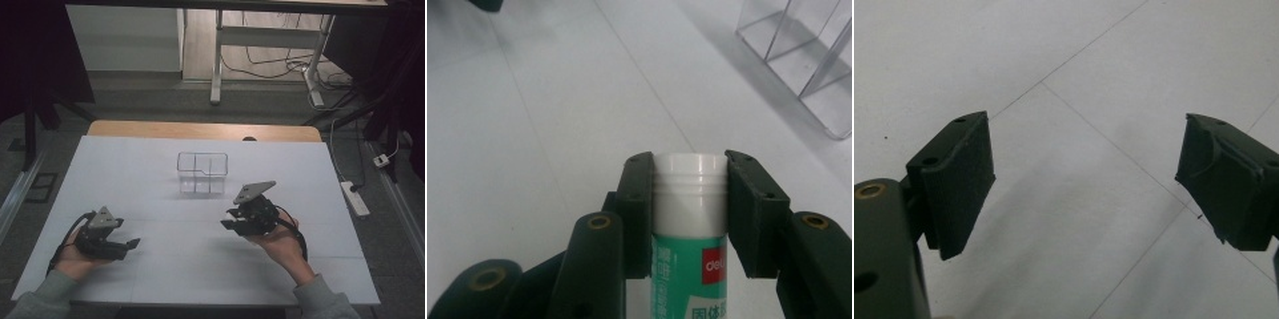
Between the surface at (693, 254) and the glue stick at (690, 233), the distance is 0.5 cm.
Looking through the camera, the surface at (760, 68) is about 22.4 cm away.
The image puts the glue stick at (690, 233) at a depth of 7.3 cm.
The Euclidean distance from the surface at (613, 146) to the surface at (559, 136) measures 4.0 cm.
The surface at (746, 182) sits 7.5 cm from the camera.
In the comparison between the surface at (613, 146) and the surface at (703, 216), the closer to the camera is the surface at (703, 216).
For the surface at (559, 136) versus the surface at (693, 254), closer to the camera is the surface at (693, 254).
The surface at (713, 96) sits 21.6 cm from the camera.
